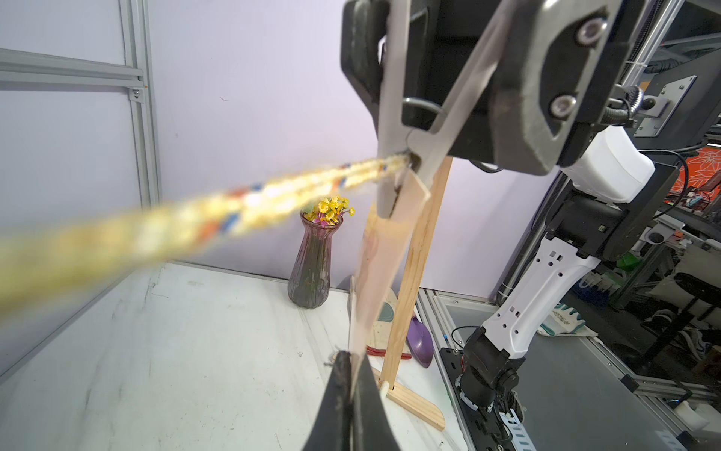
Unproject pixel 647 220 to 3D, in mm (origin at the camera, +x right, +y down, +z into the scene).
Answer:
(384, -1, 331)

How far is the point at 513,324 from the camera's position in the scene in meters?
0.425

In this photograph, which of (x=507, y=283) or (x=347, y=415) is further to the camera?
(x=507, y=283)

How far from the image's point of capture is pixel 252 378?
0.442 metres

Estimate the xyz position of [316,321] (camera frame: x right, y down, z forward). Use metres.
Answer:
(-0.090, 0.216, 0.585)

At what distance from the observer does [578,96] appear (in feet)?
0.295

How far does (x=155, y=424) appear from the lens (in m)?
0.356

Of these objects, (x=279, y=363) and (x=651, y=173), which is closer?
(x=651, y=173)

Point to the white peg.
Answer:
(385,390)

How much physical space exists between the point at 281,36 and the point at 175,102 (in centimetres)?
26.9

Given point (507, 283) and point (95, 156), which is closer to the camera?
point (95, 156)

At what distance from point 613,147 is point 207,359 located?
2.160ft

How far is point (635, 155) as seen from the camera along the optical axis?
305mm

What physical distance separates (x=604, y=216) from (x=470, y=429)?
0.393 m

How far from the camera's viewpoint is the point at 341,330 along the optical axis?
1.904 ft

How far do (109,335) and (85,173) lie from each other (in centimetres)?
27.4

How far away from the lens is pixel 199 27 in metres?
0.502

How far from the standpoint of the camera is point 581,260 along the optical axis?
37.5 cm
